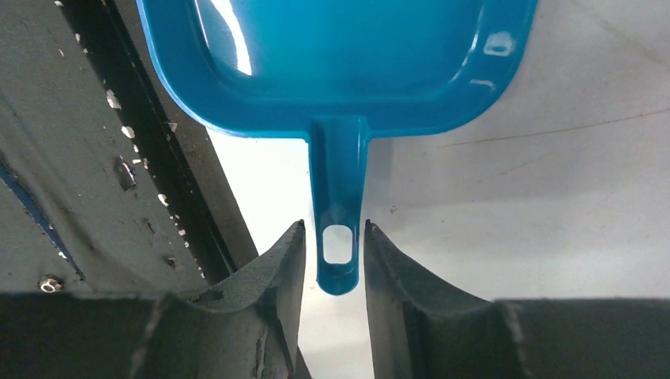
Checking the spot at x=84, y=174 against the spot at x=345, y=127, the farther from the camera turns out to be the spot at x=84, y=174.
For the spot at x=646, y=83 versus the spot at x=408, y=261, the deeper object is the spot at x=646, y=83.
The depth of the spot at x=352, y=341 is twenty-two centimetres.
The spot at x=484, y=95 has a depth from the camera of twelve centimetres.
